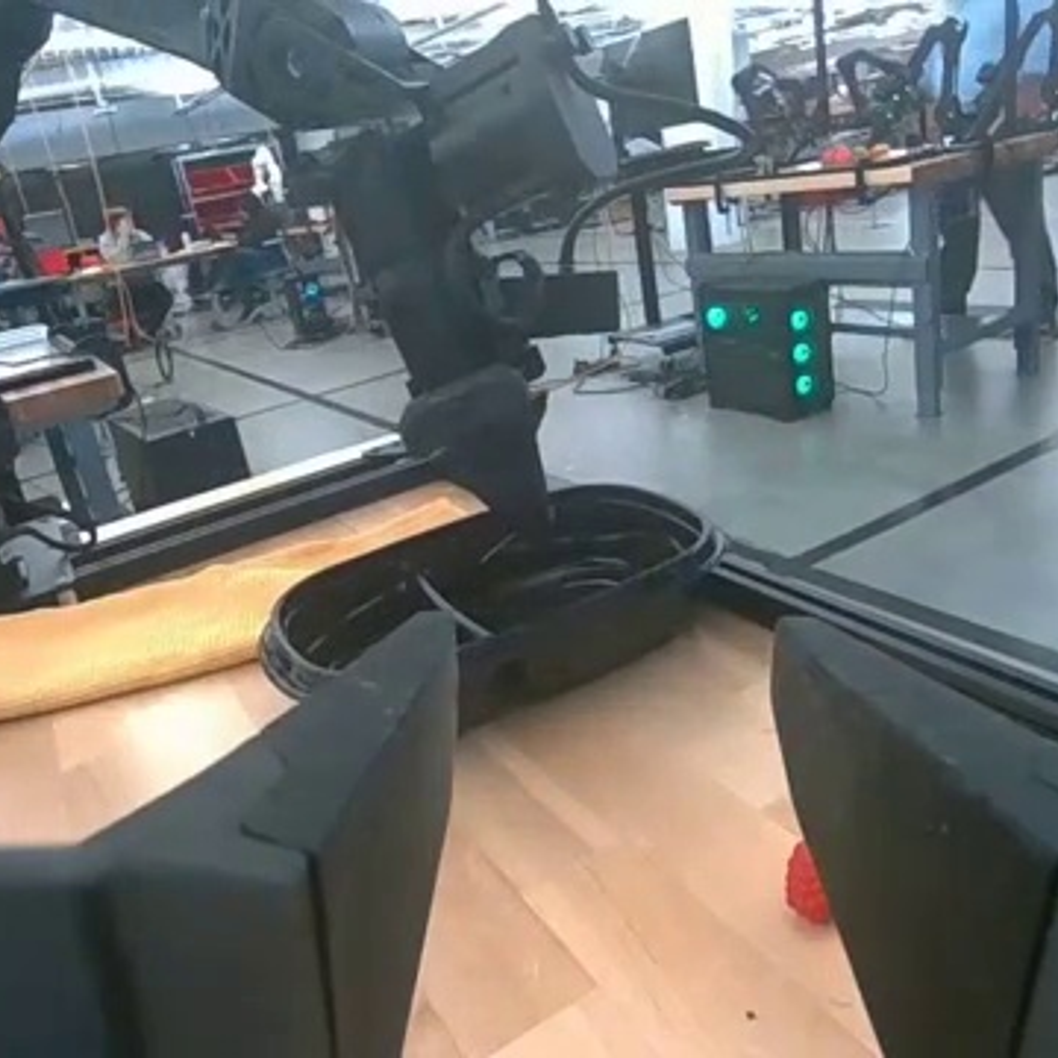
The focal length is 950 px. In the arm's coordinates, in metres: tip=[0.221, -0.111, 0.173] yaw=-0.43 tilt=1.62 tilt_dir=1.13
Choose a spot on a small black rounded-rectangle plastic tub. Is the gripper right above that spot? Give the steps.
Small black rounded-rectangle plastic tub: pixel (598, 598)
Going straight down, the gripper lands: below the picture
Offset right in the picture ≈ 0.004 m
Offset up in the picture ≈ 0.314 m
Picture right, in the arm's axes = (cos(yaw), sin(yaw)) = (cos(-0.43), sin(-0.43)) = (0.909, -0.417)
Picture up, in the arm's axes = (-sin(yaw), cos(yaw)) = (0.417, 0.909)
Move = offset right × picture right + offset up × picture up = 0.004 × (0.909, -0.417) + 0.314 × (0.417, 0.909) = (0.135, 0.284) m
New position = tip + move = (0.221, -0.111) + (0.135, 0.284) = (0.356, 0.173) m
Distance to move = √(0.135² + 0.284²) = 0.314 m
Lined up (within 0.02 m)? 0.314 ≥ 0.02, so no
